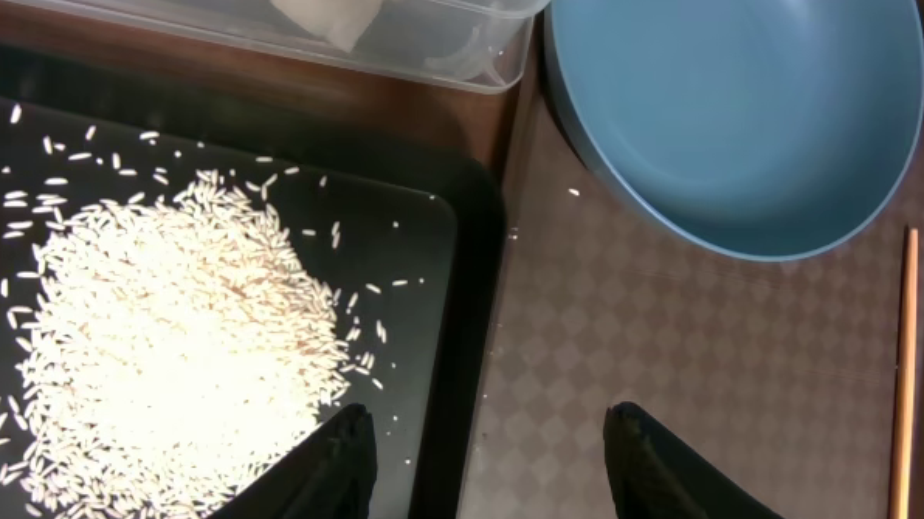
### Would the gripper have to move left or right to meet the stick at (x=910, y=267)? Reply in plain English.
To line up with the stick at (x=910, y=267), the gripper must shift right.

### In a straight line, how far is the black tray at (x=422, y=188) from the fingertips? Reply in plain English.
From the fingertips, the distance to the black tray at (x=422, y=188) comes to 0.144 meters.

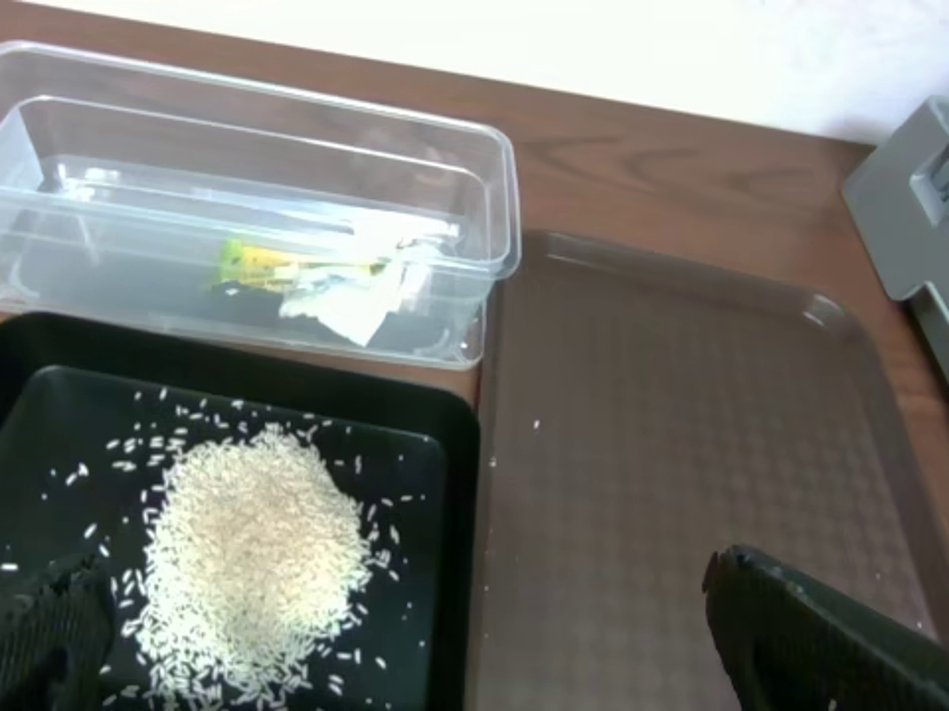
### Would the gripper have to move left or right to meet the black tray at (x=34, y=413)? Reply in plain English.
To line up with the black tray at (x=34, y=413), the gripper must shift left.

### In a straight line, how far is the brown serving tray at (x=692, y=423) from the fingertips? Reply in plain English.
From the fingertips, the distance to the brown serving tray at (x=692, y=423) comes to 0.383 meters.

